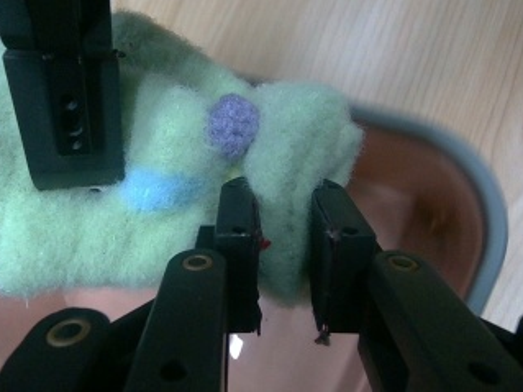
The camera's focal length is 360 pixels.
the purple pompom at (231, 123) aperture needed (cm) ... 1.5
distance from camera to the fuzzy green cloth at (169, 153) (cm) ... 9.5
